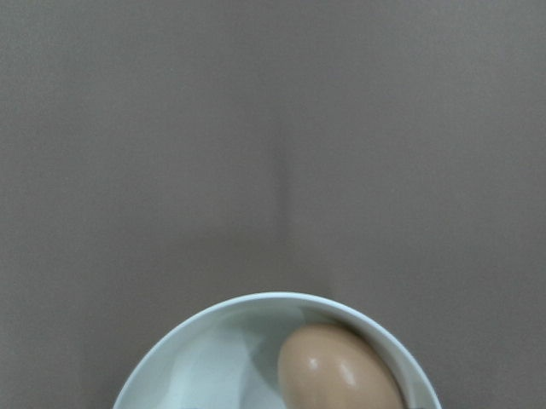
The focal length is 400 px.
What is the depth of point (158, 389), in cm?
16.2
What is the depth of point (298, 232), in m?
0.186
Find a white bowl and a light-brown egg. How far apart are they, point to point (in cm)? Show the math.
White bowl: at (257, 298), depth ≈ 16.1 cm
Light-brown egg: at (339, 369), depth ≈ 15.0 cm
Offset in the image plane ≈ 4.0 cm
Depth offset = 16.1 - 15.0 = 1.1 cm
Distance = sqrt(offset in the image plane^2 + depth offset^2) = sqrt(4.0^2 + 1.1^2) = 4.1 cm
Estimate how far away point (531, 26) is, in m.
0.196
